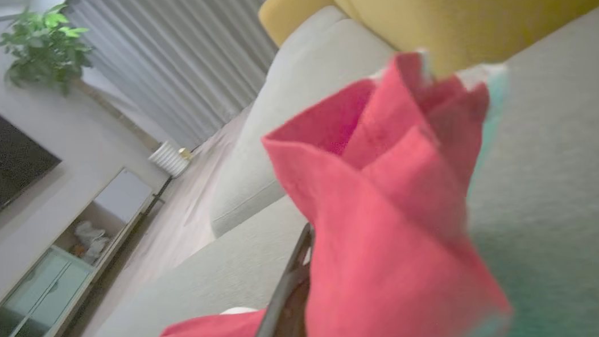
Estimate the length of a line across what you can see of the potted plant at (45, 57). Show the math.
Physical size ≈ 63.8 cm
Opposite edges: (39, 13), (50, 86)
Size in the image = sqrt((50 - 39)^2 + (86 - 13)^2) = 74 px
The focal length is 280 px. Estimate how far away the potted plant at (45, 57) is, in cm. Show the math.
Distance = focal length * physical size / size in the image = 280 * 63.8 / 74 = 241.4 cm
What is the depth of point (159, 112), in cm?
363.0
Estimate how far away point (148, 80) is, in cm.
338.3
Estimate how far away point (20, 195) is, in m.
2.06
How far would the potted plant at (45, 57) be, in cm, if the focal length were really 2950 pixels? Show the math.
Distance = focal length * physical size / size in the image = 2950 * 63.8 / 74 = 2543.4 cm
